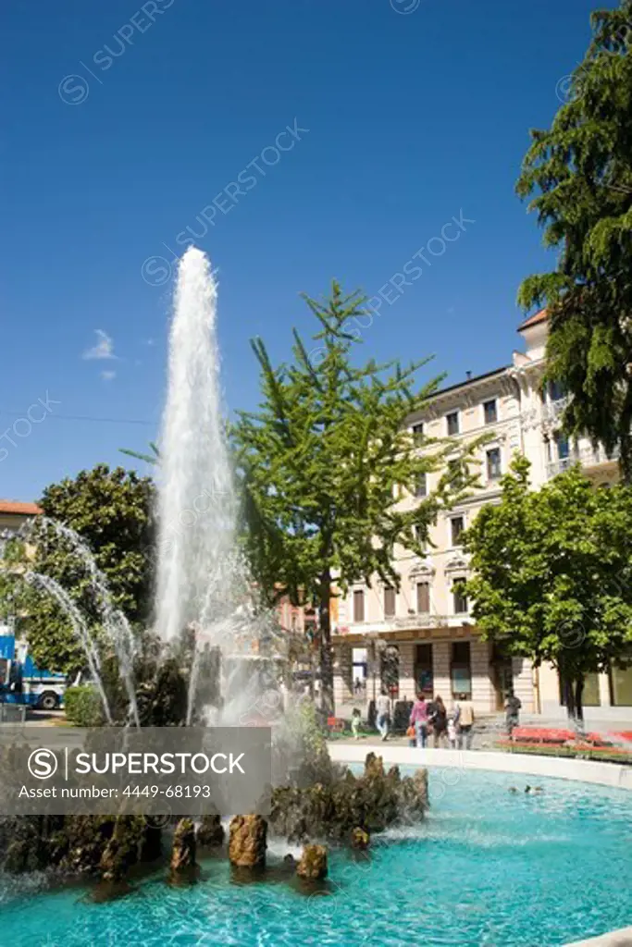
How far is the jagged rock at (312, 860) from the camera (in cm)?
780.1
